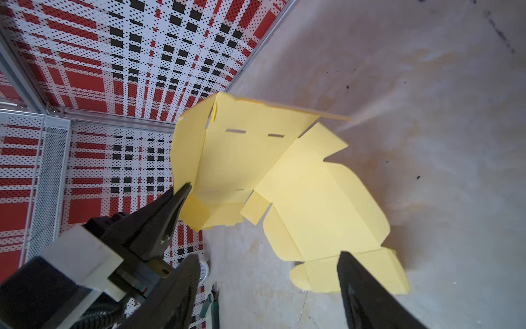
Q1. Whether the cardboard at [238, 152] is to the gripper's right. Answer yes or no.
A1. No

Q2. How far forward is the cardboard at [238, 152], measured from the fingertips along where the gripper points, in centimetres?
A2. 13.7 centimetres

